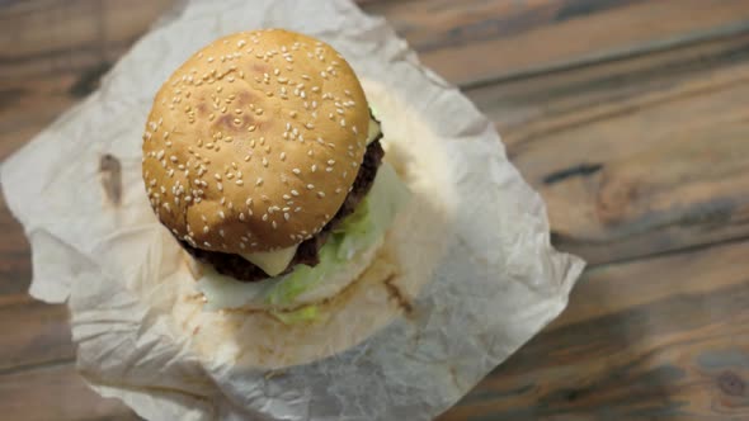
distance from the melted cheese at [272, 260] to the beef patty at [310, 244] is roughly 2.4 cm
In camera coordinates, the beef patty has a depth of 46.4 cm.
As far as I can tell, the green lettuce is 48.9 cm from the camera.
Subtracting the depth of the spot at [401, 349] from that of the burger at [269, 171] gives -7.3 cm.
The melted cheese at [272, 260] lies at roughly 45.0 cm from the camera.
